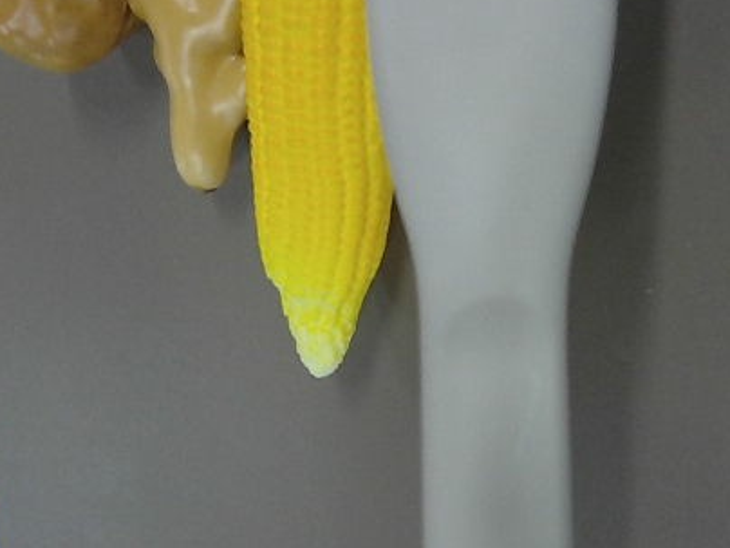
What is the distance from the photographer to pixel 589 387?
0.25 m

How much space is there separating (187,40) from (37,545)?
299mm

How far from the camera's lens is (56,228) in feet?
1.23

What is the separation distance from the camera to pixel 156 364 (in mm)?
361

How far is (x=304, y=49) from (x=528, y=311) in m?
0.12

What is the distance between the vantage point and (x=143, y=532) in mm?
395

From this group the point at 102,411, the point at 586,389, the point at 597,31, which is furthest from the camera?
the point at 102,411

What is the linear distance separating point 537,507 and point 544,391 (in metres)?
0.02

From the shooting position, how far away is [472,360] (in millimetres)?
131

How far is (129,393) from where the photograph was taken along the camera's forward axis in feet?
1.23

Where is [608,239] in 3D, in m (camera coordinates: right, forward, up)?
(0.070, 0.235, 0.010)

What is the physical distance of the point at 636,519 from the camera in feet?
0.83

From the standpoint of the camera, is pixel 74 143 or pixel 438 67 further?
pixel 74 143

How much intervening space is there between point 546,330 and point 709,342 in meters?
0.12

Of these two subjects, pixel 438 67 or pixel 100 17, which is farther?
pixel 100 17

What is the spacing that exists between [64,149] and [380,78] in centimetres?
26.2

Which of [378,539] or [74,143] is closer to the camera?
[378,539]

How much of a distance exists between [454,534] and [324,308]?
13.1cm

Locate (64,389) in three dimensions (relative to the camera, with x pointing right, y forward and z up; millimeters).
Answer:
(-139, 403, -53)

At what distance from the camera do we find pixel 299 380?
0.32 m

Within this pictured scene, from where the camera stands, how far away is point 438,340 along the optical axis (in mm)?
133

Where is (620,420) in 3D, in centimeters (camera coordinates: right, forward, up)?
(7.6, 24.8, -4.4)

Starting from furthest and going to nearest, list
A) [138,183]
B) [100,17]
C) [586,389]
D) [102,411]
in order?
1. [102,411]
2. [138,183]
3. [100,17]
4. [586,389]
